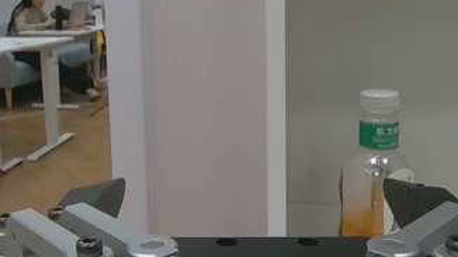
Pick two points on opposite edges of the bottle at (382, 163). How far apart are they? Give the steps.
Real size ≈ 6.0 cm
Edges: (346, 163), (406, 163)
Size in the image = 406 - 346 = 60 px
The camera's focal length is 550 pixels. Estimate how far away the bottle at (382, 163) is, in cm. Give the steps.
Distance from the camera = focal length * real size / size in the image = 550 * 6.0 / 60 = 55.0 cm
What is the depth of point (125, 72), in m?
0.810
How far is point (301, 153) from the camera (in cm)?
79.2
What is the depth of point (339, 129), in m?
0.781
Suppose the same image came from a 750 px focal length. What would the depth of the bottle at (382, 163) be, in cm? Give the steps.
Distance from the camera = focal length * real size / size in the image = 750 * 6.0 / 60 = 75.0 cm
